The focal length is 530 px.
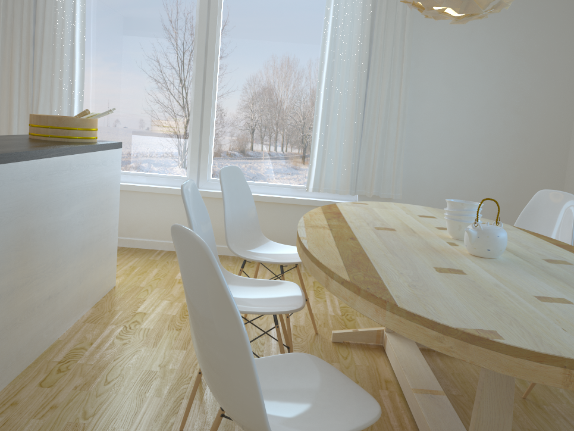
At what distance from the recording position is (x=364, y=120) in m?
4.24

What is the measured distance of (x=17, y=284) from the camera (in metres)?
2.17

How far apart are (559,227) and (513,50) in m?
1.96

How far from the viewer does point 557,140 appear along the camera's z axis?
4352 mm

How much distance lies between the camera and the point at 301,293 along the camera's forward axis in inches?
84.4

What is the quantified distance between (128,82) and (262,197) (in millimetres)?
1490

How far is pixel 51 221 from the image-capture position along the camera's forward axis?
95.4 inches

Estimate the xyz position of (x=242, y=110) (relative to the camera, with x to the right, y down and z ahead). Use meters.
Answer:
(-0.38, -0.89, 4.41)

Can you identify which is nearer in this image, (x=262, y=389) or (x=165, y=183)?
(x=262, y=389)

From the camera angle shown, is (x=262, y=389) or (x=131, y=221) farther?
(x=131, y=221)

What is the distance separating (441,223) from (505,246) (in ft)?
2.28

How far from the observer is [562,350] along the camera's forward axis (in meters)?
1.10

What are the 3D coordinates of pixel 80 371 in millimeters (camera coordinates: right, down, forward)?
(-908, 681, 2339)

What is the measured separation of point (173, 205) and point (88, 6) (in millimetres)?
1793

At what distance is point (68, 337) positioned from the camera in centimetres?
266

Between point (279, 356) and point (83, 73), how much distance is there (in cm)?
354

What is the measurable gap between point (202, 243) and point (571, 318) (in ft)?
3.03

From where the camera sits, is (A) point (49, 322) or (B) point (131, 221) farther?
(B) point (131, 221)

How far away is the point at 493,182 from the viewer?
14.5ft

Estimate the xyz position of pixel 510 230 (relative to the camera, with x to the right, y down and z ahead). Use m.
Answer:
(1.07, 0.07, 2.56)

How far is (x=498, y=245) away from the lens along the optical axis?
1.87 meters

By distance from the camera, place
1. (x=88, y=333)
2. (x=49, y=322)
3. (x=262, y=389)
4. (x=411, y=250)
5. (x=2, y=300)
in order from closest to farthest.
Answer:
(x=262, y=389) < (x=411, y=250) < (x=2, y=300) < (x=49, y=322) < (x=88, y=333)

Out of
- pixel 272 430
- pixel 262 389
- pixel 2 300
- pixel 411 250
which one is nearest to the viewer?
pixel 272 430
